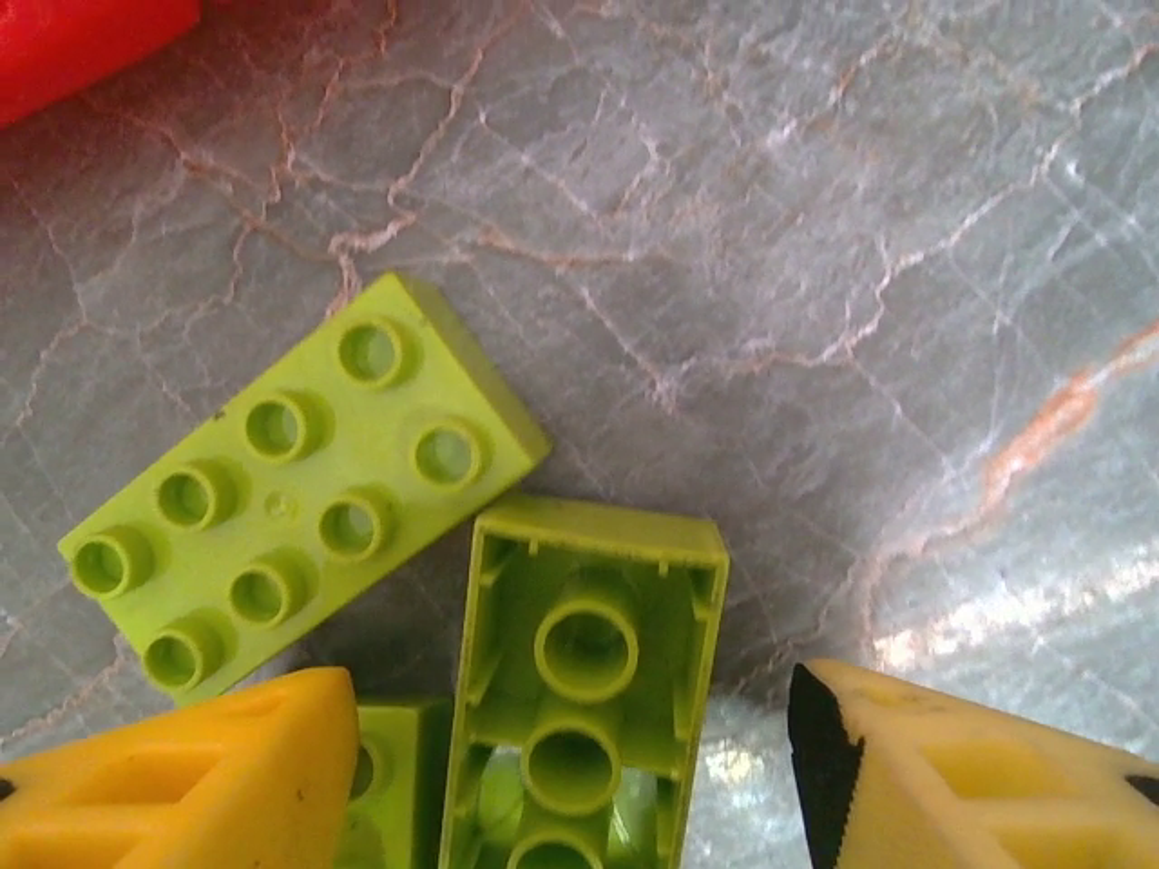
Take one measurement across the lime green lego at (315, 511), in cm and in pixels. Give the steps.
Real span ≈ 3.1 cm
Endpoints: (228, 402), (372, 583)
Apparent span = √((372 − 228)² + (583 − 402)²) = 231 px
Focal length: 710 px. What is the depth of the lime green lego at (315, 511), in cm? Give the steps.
Distance = focal length × real span ÷ apparent span = 710 × 3.1 ÷ 231 = 9.5 cm
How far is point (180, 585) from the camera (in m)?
0.099
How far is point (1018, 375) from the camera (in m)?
0.102
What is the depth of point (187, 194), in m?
0.112
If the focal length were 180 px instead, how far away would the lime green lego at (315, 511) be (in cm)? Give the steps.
Distance = focal length × real span ÷ apparent span = 180 × 3.1 ÷ 231 = 2.4 cm
